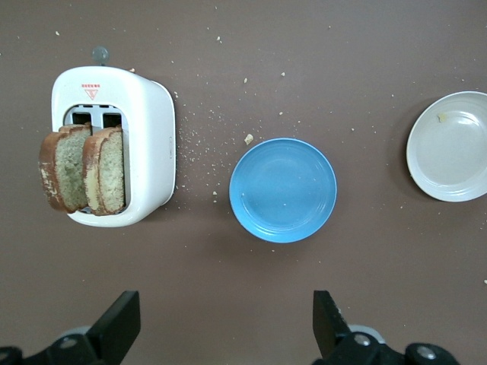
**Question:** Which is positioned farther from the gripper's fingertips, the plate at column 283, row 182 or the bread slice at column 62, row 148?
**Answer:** the plate

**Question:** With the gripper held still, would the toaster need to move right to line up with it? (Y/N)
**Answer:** Y

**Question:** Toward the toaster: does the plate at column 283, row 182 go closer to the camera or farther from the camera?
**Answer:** closer

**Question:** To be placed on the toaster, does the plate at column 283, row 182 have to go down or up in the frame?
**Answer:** up

